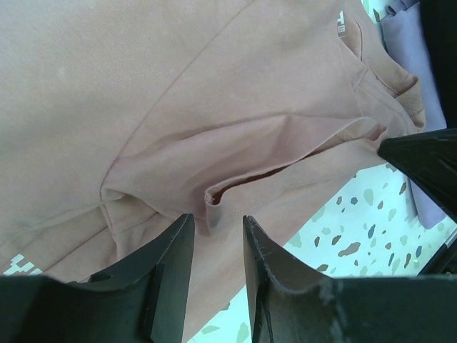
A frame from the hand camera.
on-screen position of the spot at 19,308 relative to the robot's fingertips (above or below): below
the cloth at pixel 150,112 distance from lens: 6.1 inches
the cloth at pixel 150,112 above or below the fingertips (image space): above
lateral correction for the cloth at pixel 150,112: left
